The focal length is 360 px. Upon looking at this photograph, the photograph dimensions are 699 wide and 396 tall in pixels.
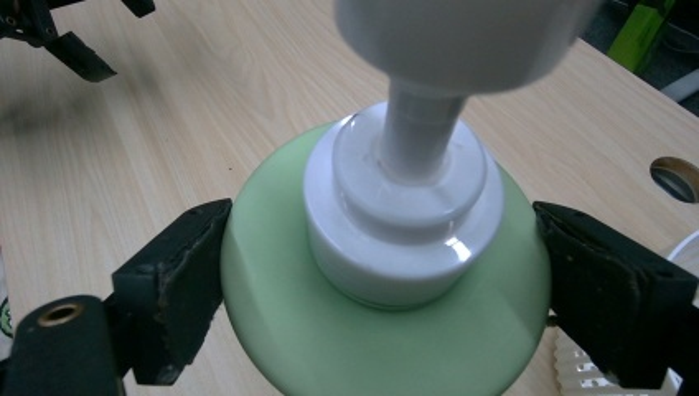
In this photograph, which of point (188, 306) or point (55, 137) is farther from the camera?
point (55, 137)

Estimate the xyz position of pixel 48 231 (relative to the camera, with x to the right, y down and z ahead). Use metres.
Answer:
(-0.240, 0.027, 0.285)

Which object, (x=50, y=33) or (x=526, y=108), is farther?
(x=526, y=108)

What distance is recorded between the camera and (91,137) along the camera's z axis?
1.095ft

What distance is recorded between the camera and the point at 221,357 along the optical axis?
238 millimetres

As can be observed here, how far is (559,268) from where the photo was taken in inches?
3.17

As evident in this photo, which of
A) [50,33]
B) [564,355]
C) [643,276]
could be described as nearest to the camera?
[643,276]

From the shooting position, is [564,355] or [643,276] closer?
[643,276]

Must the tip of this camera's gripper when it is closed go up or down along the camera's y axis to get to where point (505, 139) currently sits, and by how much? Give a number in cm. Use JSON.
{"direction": "up", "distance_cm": 6.1}

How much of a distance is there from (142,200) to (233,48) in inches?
7.94

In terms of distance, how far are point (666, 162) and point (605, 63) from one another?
0.135 m

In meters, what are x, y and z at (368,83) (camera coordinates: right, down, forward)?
(0.021, -0.119, 0.373)

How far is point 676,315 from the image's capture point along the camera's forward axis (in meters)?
0.061

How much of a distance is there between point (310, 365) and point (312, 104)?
315mm

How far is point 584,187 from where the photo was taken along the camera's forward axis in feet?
1.021

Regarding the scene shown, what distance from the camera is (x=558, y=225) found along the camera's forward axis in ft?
0.268

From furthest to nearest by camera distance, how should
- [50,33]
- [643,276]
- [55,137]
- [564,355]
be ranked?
[55,137]
[50,33]
[564,355]
[643,276]

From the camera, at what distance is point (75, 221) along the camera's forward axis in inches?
11.38

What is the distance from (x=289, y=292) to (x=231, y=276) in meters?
0.014

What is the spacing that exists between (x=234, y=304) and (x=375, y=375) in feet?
0.106

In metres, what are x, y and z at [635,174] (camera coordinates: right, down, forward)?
(0.258, -0.021, 0.319)

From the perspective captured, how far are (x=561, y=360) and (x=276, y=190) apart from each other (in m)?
0.229

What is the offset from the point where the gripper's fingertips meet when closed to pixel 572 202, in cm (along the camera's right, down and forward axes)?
(18.2, -0.3, 19.1)

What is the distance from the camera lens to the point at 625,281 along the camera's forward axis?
0.064 meters

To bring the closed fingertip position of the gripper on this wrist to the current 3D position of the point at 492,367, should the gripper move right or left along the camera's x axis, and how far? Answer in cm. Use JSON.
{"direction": "right", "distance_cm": 2.0}

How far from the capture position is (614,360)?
0.220ft

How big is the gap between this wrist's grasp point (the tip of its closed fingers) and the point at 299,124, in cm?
25.0
